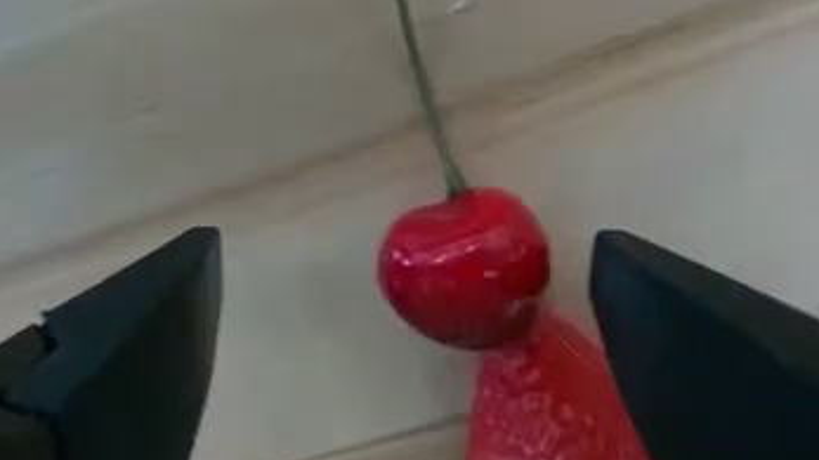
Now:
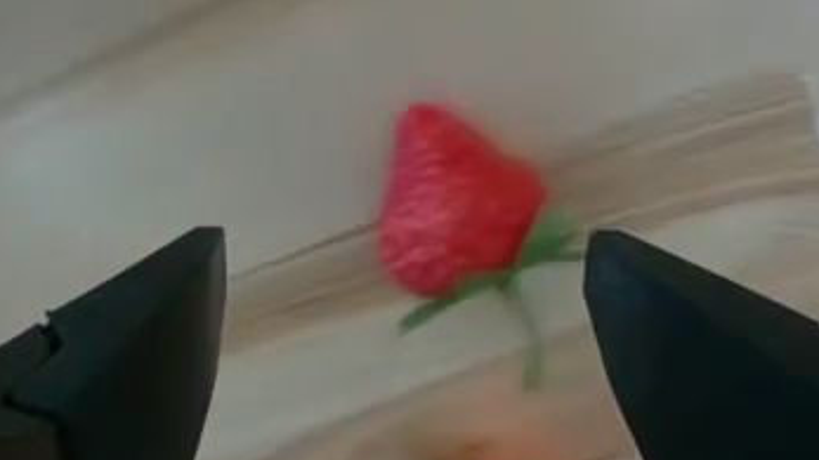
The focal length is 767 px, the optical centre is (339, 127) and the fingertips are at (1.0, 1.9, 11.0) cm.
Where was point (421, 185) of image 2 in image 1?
[517, 417]
